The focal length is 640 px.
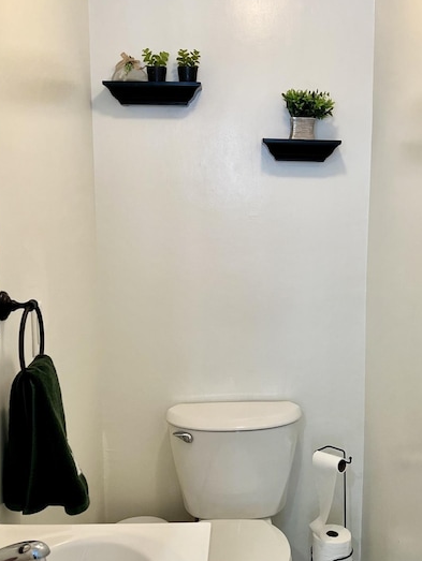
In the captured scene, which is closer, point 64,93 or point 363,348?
point 64,93

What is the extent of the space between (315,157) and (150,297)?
0.78m

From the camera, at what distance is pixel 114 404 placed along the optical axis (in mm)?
2386

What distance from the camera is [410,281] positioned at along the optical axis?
1.75 meters

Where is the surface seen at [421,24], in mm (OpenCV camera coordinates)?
(555, -677, 1650)

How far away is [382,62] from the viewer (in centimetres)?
210

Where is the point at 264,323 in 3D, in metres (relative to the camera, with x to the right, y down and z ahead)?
(0.20, 0.16, 2.35)

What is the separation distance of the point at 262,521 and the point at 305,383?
523mm

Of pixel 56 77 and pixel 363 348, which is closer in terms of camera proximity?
pixel 56 77

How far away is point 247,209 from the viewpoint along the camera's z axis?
2.30m

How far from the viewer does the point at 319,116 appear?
2.20 metres

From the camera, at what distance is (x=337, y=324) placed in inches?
92.7

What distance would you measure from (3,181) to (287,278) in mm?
1191

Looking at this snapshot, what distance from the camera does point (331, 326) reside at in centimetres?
236

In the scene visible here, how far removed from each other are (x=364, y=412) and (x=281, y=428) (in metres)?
0.37

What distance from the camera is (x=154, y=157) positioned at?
2.28m

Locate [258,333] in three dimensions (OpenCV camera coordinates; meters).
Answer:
(0.18, 0.20, 2.36)

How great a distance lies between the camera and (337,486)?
2.40 meters

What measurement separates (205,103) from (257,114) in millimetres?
186

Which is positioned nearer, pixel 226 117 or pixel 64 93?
pixel 64 93

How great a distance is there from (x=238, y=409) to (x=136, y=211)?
2.62 feet
